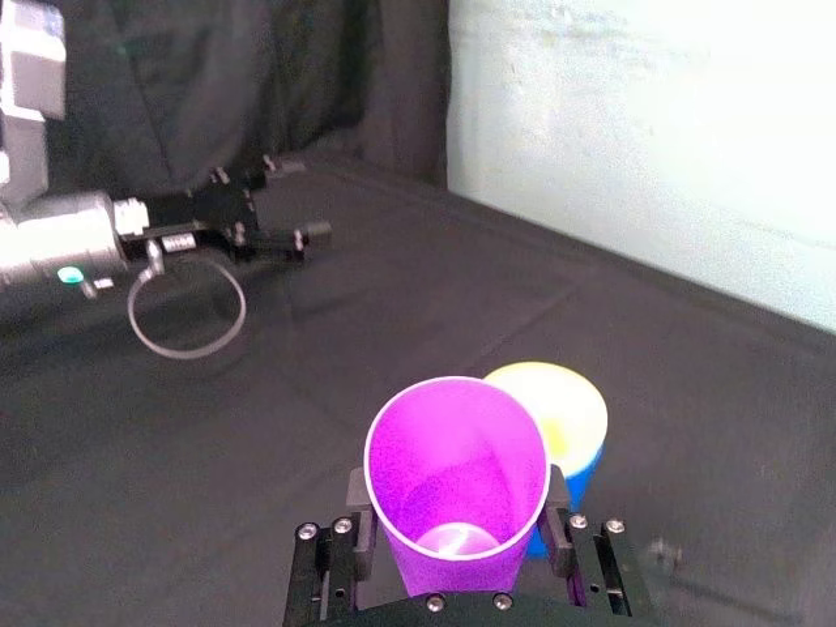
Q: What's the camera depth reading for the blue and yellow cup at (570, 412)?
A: approximately 9.7 inches
